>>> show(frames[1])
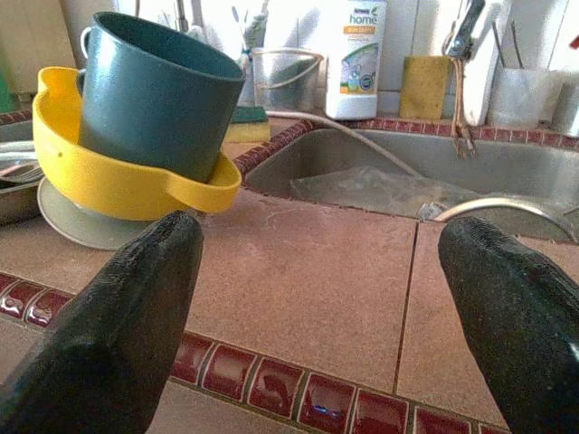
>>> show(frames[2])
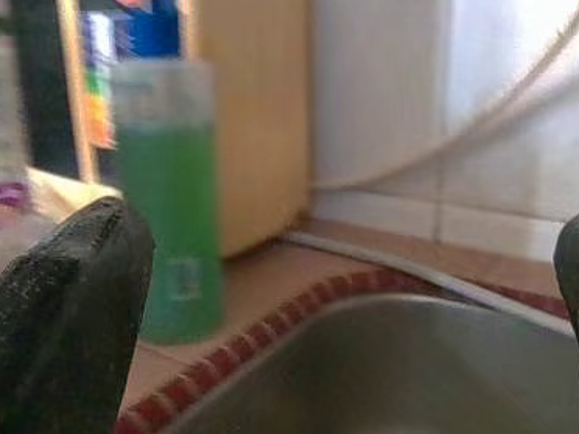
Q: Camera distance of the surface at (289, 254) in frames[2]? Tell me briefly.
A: That's 51.3 centimeters.
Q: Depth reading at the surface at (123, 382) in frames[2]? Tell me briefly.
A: Roughly 8.7 centimeters from the viewpoint.
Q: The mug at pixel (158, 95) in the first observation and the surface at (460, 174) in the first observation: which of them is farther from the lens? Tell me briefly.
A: The surface at (460, 174) in the first observation.
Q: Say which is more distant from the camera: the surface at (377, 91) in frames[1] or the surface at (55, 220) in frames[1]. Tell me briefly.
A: The surface at (377, 91) in frames[1].
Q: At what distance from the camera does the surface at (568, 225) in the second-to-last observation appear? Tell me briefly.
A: Around 36.4 centimeters.
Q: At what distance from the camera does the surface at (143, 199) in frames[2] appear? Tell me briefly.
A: That's 35.8 centimeters.
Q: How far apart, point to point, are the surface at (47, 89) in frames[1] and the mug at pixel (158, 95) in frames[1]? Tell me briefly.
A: Close to 8.5 centimeters.
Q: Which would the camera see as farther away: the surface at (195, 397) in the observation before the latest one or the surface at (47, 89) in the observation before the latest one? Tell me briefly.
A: Probably the surface at (47, 89) in the observation before the latest one.
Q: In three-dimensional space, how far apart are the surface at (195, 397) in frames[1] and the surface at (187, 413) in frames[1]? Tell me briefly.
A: ~1.3 centimeters
